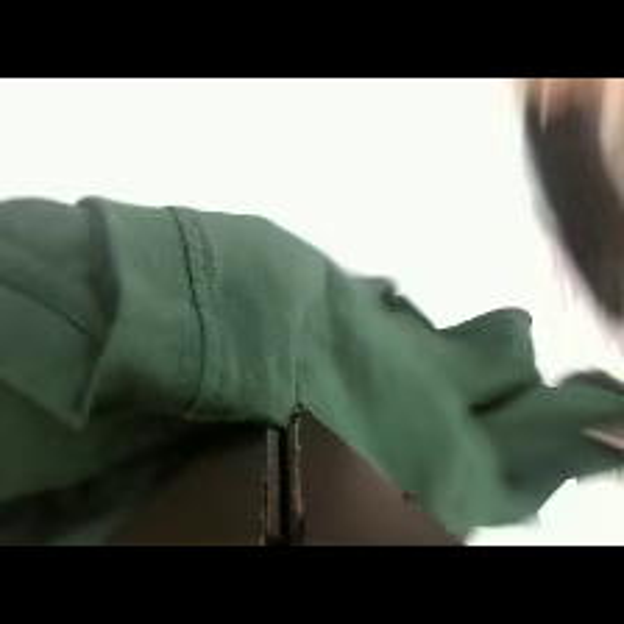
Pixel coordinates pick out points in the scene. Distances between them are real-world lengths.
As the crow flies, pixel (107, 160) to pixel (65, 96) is 5.7 cm.
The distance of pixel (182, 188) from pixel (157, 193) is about 2.7 cm.
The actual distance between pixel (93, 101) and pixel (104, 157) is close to 4.7 cm.
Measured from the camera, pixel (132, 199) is 56.0 cm away.
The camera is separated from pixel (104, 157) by 54.8 cm.
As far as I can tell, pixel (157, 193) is 57.5 cm from the camera.
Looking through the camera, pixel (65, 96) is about 53.0 cm away.
